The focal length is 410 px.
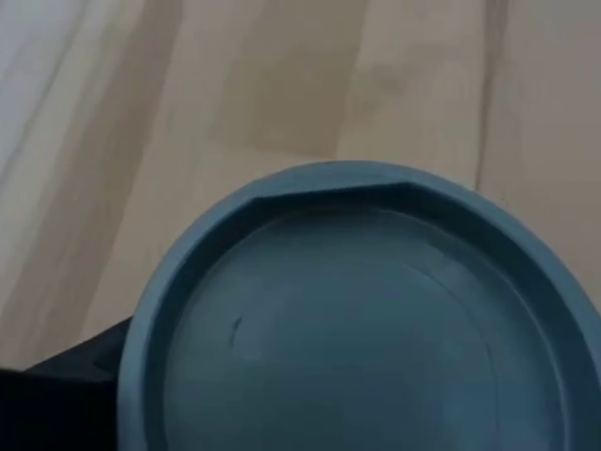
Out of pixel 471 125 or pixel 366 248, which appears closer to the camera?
pixel 366 248

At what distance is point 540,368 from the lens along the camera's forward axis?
6.6 centimetres

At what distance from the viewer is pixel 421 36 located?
15.2cm

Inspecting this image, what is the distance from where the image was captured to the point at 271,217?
7.4cm

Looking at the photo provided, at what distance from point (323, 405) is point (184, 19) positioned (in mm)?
156

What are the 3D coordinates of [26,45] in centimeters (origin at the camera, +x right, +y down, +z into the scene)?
(-11.0, -7.3, 16.4)

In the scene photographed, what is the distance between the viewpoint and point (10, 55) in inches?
6.41

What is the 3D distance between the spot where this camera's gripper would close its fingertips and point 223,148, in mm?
68

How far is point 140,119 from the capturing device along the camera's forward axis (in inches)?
5.79

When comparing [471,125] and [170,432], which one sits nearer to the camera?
[170,432]

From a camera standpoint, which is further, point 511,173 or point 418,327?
point 511,173

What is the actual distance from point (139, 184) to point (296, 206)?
84 millimetres

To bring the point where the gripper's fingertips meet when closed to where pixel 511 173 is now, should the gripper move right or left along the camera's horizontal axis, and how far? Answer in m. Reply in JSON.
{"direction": "right", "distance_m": 0.056}

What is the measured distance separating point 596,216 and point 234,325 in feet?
0.382

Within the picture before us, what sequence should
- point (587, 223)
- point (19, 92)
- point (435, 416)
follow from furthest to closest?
point (19, 92), point (587, 223), point (435, 416)

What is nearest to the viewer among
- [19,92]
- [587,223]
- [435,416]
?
[435,416]

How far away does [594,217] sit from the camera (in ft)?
0.401

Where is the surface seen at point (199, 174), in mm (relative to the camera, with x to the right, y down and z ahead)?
(-34, -17, 137)

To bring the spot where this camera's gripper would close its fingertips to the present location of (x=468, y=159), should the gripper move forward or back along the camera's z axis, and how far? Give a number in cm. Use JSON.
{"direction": "forward", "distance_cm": 2.3}

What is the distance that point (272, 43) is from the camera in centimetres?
15.6

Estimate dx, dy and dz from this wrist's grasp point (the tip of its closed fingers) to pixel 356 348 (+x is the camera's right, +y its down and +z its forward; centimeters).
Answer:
(-0.2, 0.1, -4.0)

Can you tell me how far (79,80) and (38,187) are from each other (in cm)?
4.6

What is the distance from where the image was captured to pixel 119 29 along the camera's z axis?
6.46 inches

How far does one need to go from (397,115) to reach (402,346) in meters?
0.094

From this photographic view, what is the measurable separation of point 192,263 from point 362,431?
4.1cm

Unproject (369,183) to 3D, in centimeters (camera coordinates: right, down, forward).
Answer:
(1.2, -0.7, 7.0)

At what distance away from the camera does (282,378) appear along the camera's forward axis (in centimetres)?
6.9
